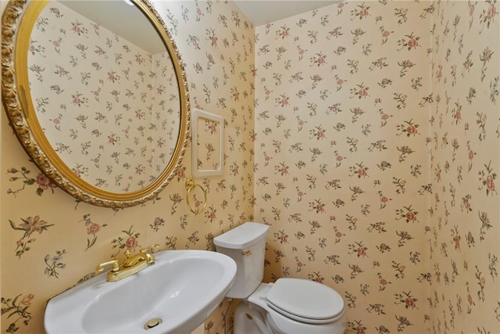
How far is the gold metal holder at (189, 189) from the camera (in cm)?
109.9
